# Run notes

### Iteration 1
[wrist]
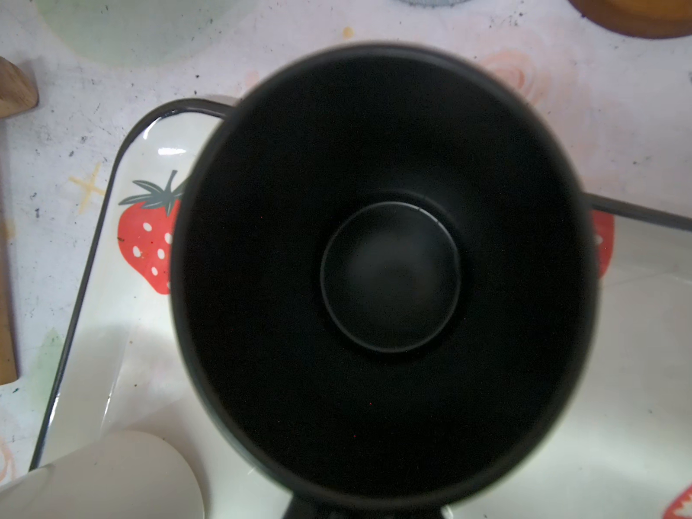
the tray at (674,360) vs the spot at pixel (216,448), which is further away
The spot at pixel (216,448)


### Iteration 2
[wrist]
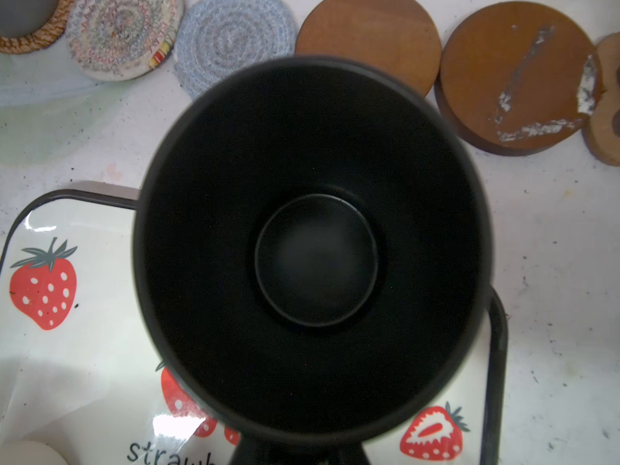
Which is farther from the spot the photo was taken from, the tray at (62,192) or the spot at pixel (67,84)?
The spot at pixel (67,84)

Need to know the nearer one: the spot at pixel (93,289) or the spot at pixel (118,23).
The spot at pixel (93,289)

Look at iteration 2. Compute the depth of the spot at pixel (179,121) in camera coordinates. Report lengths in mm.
64 mm


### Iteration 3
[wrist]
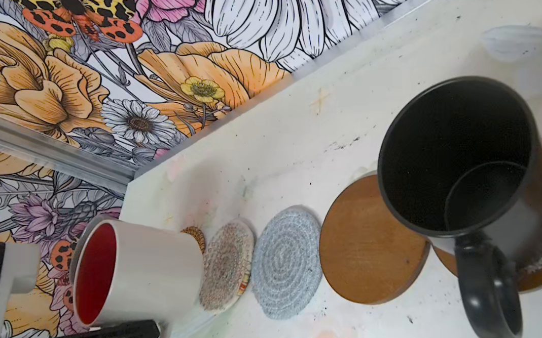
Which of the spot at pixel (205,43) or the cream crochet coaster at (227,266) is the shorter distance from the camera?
The cream crochet coaster at (227,266)

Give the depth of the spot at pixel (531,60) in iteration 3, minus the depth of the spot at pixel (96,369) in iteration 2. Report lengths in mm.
59 mm

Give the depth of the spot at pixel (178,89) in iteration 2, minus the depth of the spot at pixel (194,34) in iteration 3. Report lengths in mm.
-275 mm

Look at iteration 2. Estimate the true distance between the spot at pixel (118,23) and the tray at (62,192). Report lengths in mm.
147 mm

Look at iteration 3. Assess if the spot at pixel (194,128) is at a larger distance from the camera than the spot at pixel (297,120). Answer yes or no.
Yes

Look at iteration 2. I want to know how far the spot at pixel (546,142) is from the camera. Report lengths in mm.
193 mm

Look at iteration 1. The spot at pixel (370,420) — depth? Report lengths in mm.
89 mm

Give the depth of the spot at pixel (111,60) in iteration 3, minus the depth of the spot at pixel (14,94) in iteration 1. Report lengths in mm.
370 mm

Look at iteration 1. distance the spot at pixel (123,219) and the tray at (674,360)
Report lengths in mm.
282 mm

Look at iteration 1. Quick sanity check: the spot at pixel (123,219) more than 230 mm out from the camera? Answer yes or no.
No

